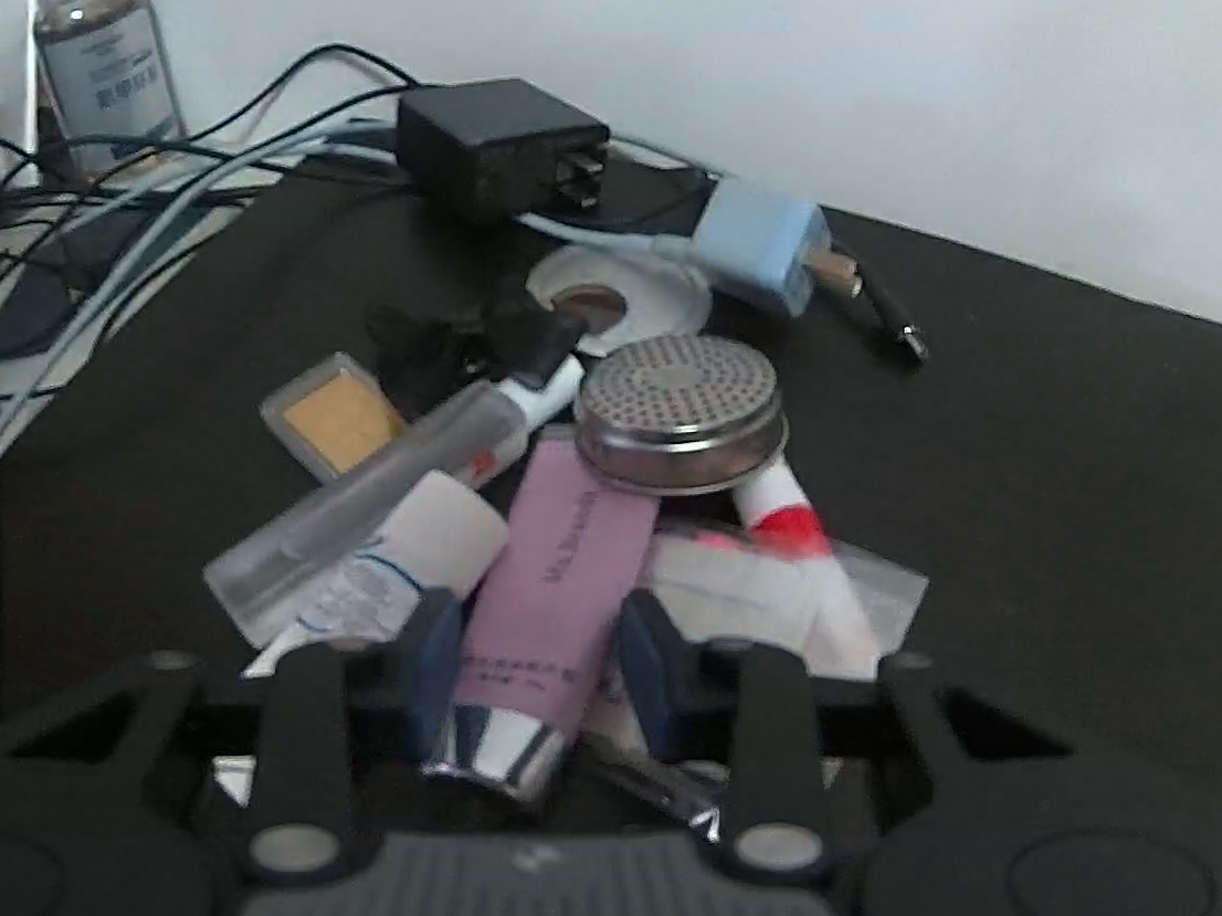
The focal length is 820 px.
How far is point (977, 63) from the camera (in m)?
0.246
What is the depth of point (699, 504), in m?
0.191
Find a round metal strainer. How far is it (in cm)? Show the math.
Pixel: (676, 407)
Endpoints: (581, 436), (780, 394)
Apparent span = √((780 - 581)² + (436 - 394)²) = 203 px
Physical span ≈ 4.8 cm
Distance from the camera = focal length · physical span / apparent span = 820 · 4.8 / 203 = 19.4 cm
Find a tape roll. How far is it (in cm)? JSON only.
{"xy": [617, 302], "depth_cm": 25.3}
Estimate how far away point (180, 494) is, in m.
0.213
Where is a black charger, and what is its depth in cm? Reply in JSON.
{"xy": [499, 147], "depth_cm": 25.9}
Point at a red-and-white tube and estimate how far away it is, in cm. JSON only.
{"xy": [792, 533], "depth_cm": 17.5}
